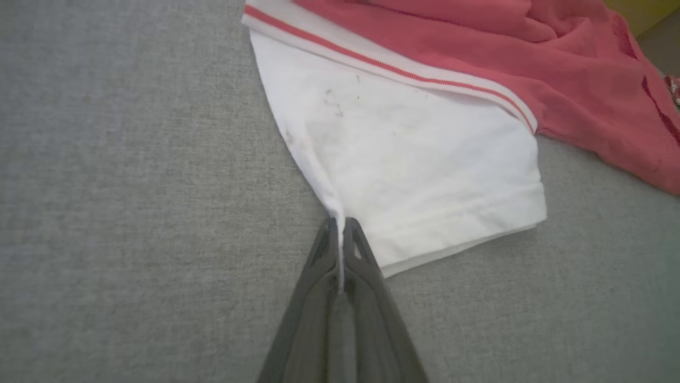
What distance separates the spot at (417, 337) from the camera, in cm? about 10.0 centimetres
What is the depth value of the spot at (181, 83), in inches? about 4.0 inches
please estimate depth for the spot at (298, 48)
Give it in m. about 0.121 metres
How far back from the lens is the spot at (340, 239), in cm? about 9.0 centimetres
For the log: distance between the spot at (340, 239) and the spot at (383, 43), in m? about 0.105 metres
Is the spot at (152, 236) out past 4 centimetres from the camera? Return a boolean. true
